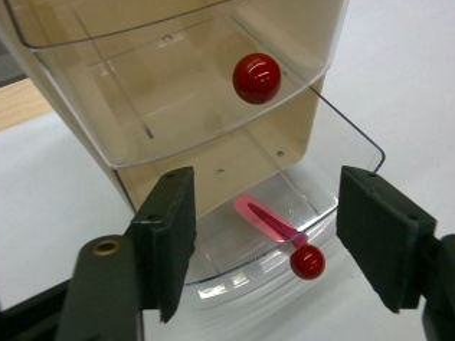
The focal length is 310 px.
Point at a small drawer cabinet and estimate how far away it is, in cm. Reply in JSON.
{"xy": [310, 131], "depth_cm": 21.6}
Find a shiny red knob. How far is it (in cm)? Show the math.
Position in the image: (307, 261)
Endpoints: (296, 250), (320, 275)
Span in the image = √((320 − 296)² + (275 − 250)²) = 35 px
Real span ≈ 1.7 cm
Depth = focal length × real span ÷ span in the image = 310 × 1.7 ÷ 35 = 15.1 cm
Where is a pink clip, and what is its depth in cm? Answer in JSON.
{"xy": [268, 219], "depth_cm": 23.1}
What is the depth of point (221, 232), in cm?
22.6
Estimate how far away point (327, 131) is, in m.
0.28
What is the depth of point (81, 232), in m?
0.23
